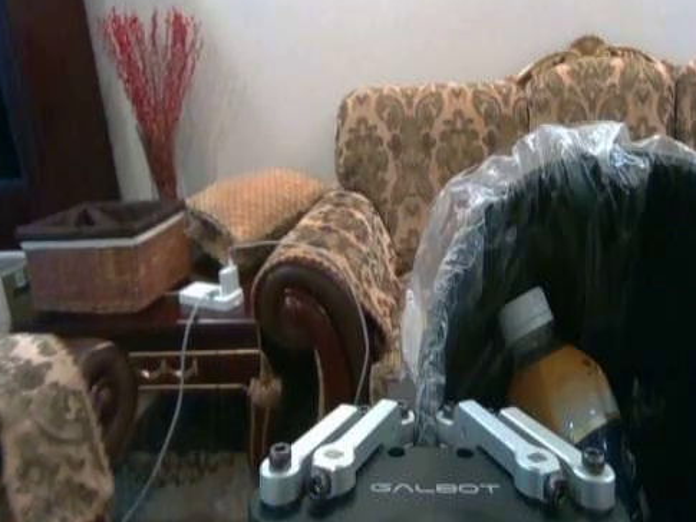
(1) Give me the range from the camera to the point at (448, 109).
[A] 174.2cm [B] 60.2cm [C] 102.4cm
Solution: A
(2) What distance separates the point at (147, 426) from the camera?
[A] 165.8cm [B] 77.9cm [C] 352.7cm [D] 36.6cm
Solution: A
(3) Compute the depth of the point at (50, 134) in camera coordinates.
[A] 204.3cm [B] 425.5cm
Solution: A
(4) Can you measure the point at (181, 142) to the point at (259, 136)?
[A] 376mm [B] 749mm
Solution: A
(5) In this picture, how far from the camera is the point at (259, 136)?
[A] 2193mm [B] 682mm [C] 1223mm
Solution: A
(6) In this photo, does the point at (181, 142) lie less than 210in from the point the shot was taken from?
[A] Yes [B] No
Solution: A
